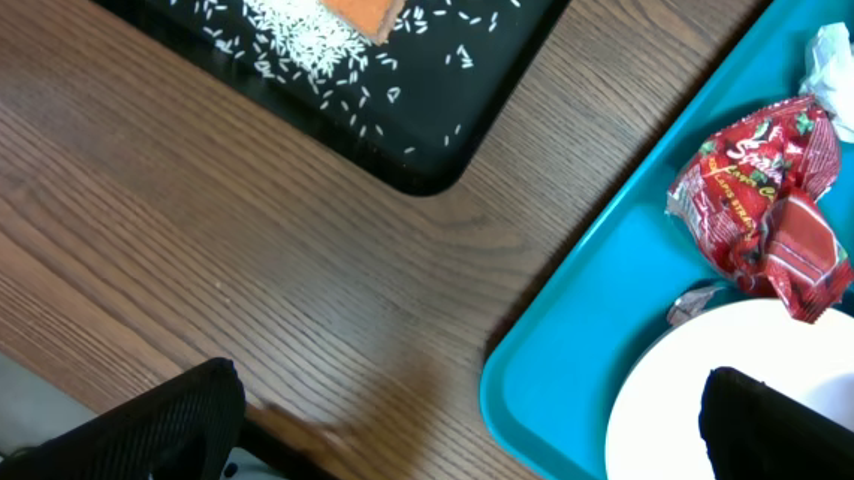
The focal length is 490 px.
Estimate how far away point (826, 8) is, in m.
0.271
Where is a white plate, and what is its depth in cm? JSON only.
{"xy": [821, 362], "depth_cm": 29.5}
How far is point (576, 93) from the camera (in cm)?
28.6
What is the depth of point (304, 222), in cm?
30.1
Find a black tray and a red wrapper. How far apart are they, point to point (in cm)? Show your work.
Black tray: at (427, 130), depth ~ 28.9 cm
Red wrapper: at (759, 175), depth ~ 26.9 cm
Difference in the image plane ~ 18.9 cm
Depth difference = 28.9 - 26.9 = 2.0 cm
Straight-line distance = sqrt(difference in the image plane**2 + depth difference**2) = sqrt(18.9**2 + 2.0**2) = 19.0 cm
